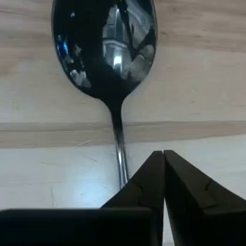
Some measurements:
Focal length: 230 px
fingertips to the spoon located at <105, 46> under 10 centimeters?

Yes.

